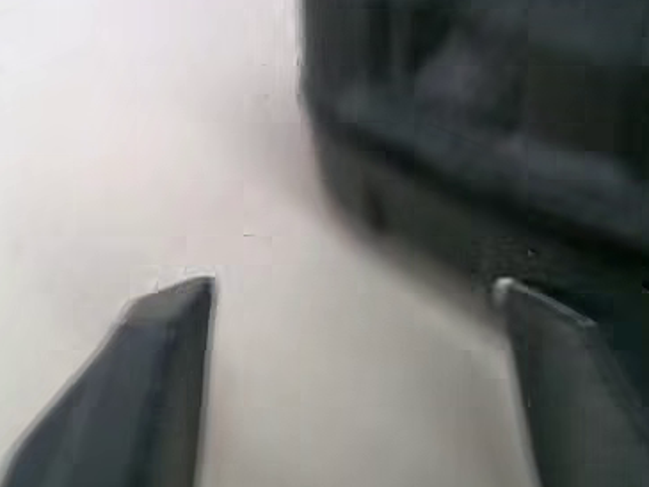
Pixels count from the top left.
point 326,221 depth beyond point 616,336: 2.8 in
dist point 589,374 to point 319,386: 2.0 in
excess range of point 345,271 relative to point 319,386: 0.8 in
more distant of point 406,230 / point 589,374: point 406,230
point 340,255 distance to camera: 5.5 in
